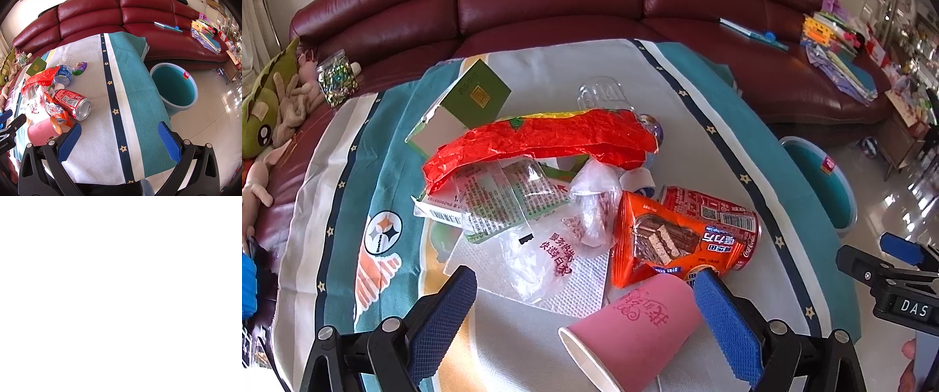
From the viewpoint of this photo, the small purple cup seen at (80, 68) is 29.3 centimeters away.
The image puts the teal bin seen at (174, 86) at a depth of 44.9 centimeters.
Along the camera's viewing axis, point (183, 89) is 39.2 centimeters out.
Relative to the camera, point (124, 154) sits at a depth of 17.2 centimeters.
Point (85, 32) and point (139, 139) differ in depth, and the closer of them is point (139, 139).
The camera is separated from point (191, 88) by 33.0 centimeters.
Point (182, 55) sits 55.1 centimeters from the camera.
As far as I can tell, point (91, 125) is 20.9 centimeters from the camera.
